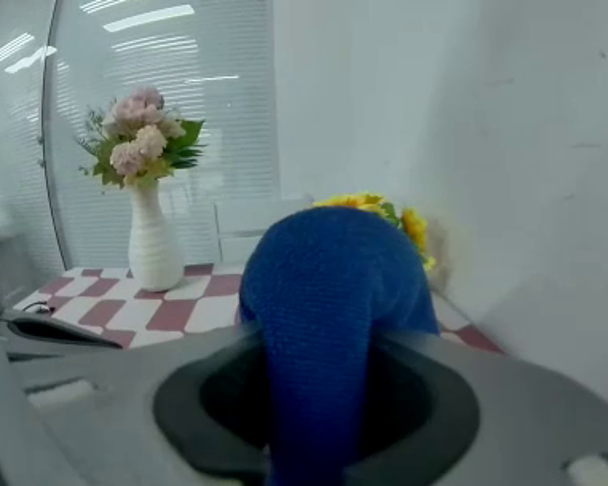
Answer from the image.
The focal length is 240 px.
Prompt: distance from camera to the surface at (321,51)? I need it in millimetres.
Response: 667 mm

Prompt: distance from camera to the surface at (355,50)? I need it in millimetres.
Response: 579 mm

Prompt: distance from camera to the surface at (292,239)? I need it in millimetres.
Response: 93 mm

Prompt: distance from camera to the surface at (280,153)? I need it in millimetres.
Response: 785 mm

Prompt: distance from camera to the surface at (235,27)? I need it in millimetres.
Response: 637 mm

Prompt: distance from camera to the surface at (138,250)? I need it in millimetres.
Response: 384 mm

Prompt: distance camera the surface at (192,7)
I need it in millimetres.
Response: 594 mm

